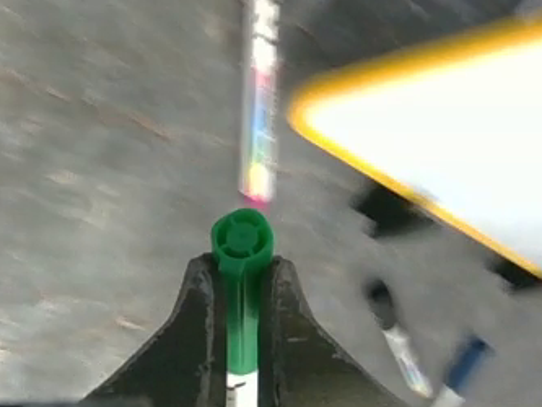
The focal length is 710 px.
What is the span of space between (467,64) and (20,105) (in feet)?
0.44

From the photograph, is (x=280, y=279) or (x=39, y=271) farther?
(x=39, y=271)

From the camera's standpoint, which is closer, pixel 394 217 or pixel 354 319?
pixel 394 217

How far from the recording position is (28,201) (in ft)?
0.78

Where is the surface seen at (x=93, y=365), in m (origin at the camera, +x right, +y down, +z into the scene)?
(-0.077, 0.070, 0.305)

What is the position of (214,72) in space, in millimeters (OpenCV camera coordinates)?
(-20, -46, 247)

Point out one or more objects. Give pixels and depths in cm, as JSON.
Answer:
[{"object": "green marker", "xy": [241, 256], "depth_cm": 12.7}]

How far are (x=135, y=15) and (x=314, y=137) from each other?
7.9 cm

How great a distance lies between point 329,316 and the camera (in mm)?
377

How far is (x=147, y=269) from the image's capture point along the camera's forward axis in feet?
0.94

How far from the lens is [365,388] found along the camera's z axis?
8.2 cm

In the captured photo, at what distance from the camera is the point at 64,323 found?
281mm

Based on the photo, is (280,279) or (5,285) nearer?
(280,279)

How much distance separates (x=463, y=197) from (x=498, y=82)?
0.10m

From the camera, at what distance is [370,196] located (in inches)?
12.66

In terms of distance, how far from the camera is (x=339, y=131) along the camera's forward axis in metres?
0.25

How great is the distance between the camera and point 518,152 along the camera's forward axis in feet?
0.83

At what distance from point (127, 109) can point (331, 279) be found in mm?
159
